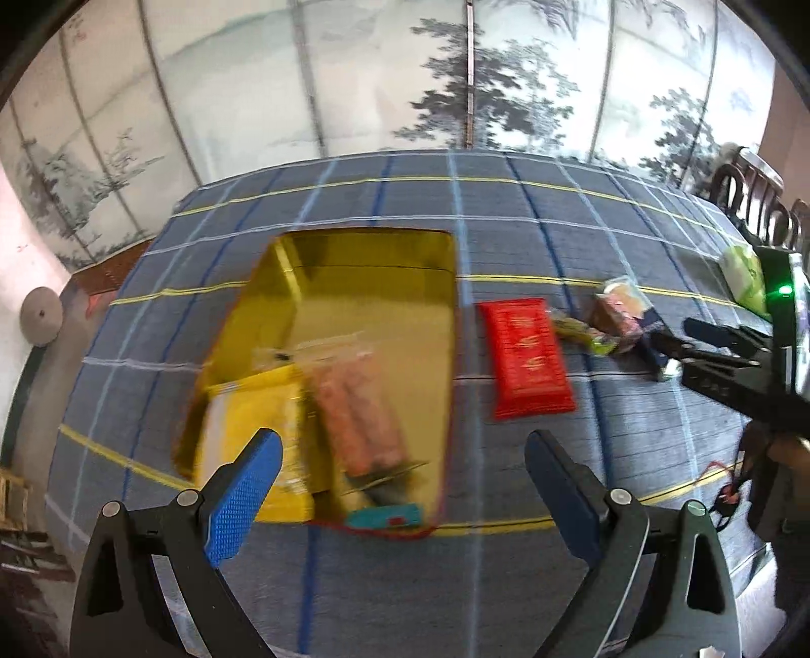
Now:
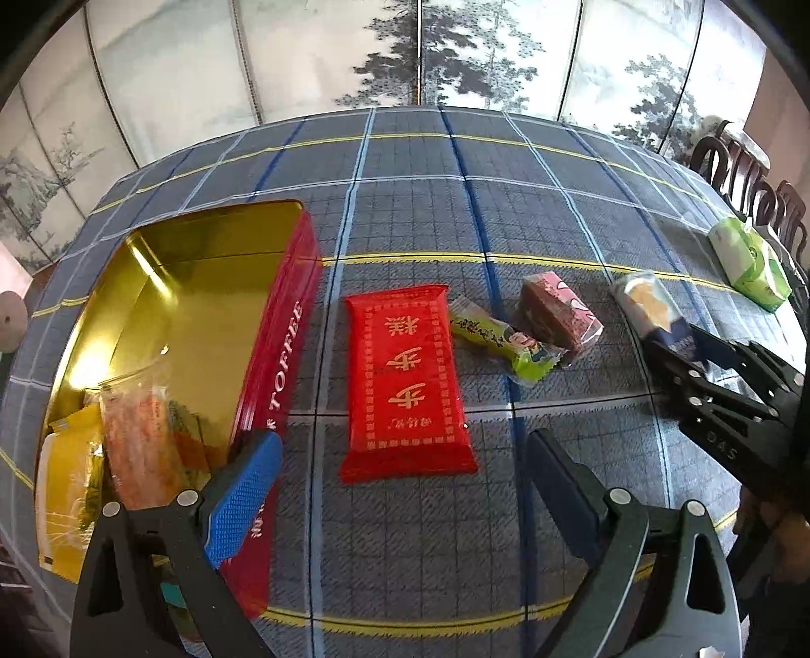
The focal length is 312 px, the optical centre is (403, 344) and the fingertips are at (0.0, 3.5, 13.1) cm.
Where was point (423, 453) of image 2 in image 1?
[547, 397]
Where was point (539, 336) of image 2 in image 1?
[603, 331]
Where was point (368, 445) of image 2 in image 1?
[515, 392]
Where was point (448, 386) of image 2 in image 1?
[557, 358]
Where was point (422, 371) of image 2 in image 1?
[540, 349]
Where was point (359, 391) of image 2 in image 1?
[502, 360]
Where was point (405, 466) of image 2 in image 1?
[534, 407]
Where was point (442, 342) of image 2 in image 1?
[548, 333]
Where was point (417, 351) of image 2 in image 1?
[534, 337]
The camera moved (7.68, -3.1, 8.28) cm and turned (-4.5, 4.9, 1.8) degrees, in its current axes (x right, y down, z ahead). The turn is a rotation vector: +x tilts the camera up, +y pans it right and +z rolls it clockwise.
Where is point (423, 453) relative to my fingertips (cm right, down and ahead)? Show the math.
In image 1: (547, 397)
Lens distortion: too large to triangulate
Depth by eye ≈ 13.4 cm
Right of the camera ≈ 0.9 cm
Down from the camera ≈ 4.9 cm
Offset = (right, down, depth) - fingertips = (0.9, 4.9, 13.4) - (0.0, 3.5, 13.1) = (0.9, 1.4, 0.3) cm
Would the fingertips close on that exact spot? maybe
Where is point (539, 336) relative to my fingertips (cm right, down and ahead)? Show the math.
In image 1: (603, 331)
Lens distortion: too large to triangulate
Depth by eye ≈ 16.4 cm
Right of the camera ≈ 7.6 cm
Down from the camera ≈ -0.4 cm
Offset = (right, down, depth) - fingertips = (7.6, -0.4, 16.4) - (0.0, 3.5, 13.1) = (7.6, -3.9, 3.3) cm
Would the fingertips close on that exact spot? no
